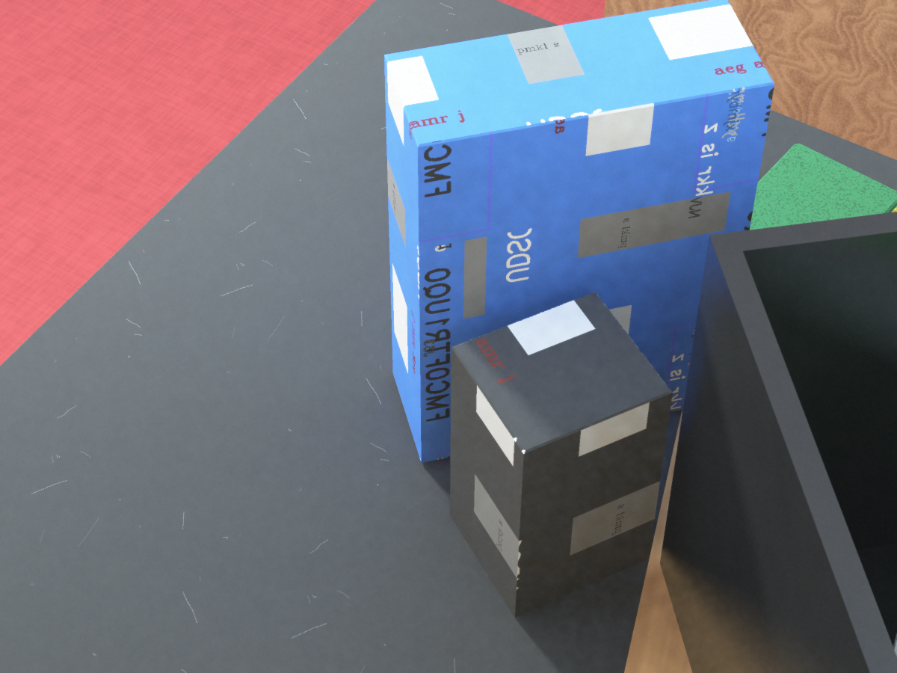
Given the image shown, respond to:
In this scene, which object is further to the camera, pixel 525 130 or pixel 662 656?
pixel 662 656

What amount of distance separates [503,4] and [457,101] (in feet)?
1.279

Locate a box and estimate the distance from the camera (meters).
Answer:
(565, 185), 0.823 meters

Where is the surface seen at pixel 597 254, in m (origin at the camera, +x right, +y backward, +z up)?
(0.067, -0.862, 0.036)

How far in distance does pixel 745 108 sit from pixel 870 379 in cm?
12.6

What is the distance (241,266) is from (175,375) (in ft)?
0.265

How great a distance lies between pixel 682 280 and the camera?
89.1cm

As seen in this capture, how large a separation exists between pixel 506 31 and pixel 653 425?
403 millimetres

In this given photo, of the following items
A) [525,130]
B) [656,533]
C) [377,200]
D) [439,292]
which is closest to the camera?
[525,130]

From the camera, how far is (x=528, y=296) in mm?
871

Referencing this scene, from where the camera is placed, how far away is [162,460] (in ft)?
3.100

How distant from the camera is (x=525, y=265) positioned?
2.804 ft

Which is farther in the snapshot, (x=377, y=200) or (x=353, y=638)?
(x=377, y=200)

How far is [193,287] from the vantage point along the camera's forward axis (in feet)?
3.349

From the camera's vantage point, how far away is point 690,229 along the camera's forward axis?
865 millimetres

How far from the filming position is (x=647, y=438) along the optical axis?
32.72 inches

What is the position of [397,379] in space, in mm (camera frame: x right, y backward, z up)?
(-26, -969, -22)

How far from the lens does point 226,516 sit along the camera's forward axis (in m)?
0.923
